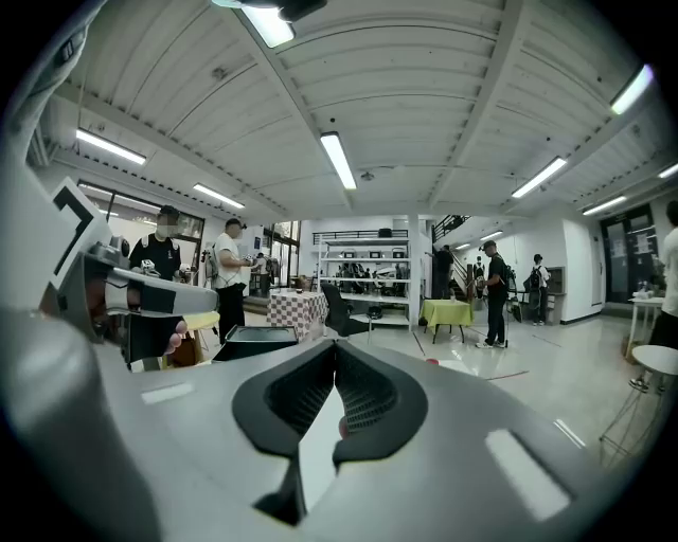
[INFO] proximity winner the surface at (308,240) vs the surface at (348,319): The surface at (348,319).
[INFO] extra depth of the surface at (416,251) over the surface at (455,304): 3.8 feet.
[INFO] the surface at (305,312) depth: 6.6 feet.
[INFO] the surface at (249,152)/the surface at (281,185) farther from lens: The surface at (281,185).
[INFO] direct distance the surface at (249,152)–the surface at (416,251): 12.3 feet.
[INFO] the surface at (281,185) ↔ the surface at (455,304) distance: 13.0 feet.
